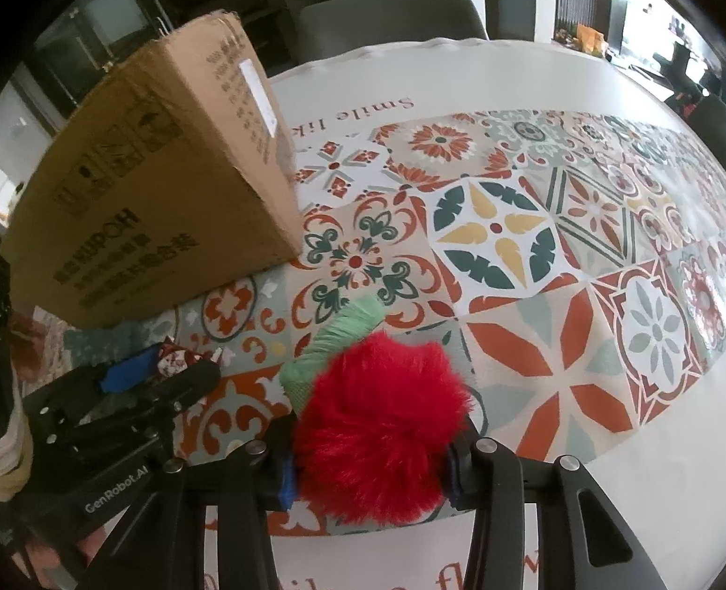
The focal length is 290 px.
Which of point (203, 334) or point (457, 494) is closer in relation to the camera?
point (457, 494)

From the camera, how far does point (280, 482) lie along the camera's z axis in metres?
0.061

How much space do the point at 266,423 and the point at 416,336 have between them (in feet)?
0.309

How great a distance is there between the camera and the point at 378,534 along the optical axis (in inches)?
4.18

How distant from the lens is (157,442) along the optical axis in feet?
0.243

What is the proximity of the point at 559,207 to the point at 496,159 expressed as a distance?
2.41 inches

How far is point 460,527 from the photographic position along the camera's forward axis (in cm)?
10.0

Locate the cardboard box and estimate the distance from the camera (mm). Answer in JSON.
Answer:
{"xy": [154, 204], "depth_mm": 106}

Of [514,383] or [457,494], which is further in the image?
[514,383]

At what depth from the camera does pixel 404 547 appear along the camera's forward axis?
0.100 metres

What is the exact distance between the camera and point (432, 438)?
72 mm

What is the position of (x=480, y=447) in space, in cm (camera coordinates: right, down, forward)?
(3.4, 4.3, 6.9)

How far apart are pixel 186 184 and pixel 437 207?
14.7cm

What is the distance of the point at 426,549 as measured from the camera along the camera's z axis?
98 millimetres

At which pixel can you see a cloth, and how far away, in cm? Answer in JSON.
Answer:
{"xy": [505, 238], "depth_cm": 16.0}

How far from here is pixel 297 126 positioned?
263 millimetres

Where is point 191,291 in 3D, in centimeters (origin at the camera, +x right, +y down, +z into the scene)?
(-11.8, -0.5, 17.5)

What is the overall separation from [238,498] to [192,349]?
0.150m

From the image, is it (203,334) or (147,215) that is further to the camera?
(203,334)
